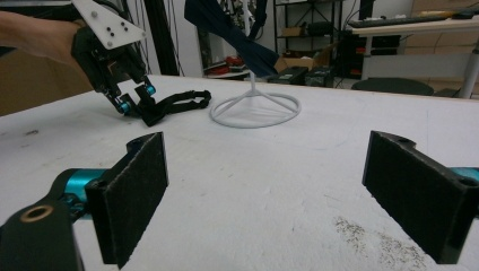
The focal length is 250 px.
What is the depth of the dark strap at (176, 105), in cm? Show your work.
Physical span ≈ 11.6 cm
Edge pixels: (143, 116), (211, 95)
Apparent span = √((211 - 143)² + (116 - 95)²) = 71 px
Distance from the camera = focal length · physical span / apparent span = 250 · 11.6 / 71 = 40.8 cm
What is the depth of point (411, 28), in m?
1.133
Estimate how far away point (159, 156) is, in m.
0.100
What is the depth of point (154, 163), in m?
0.094
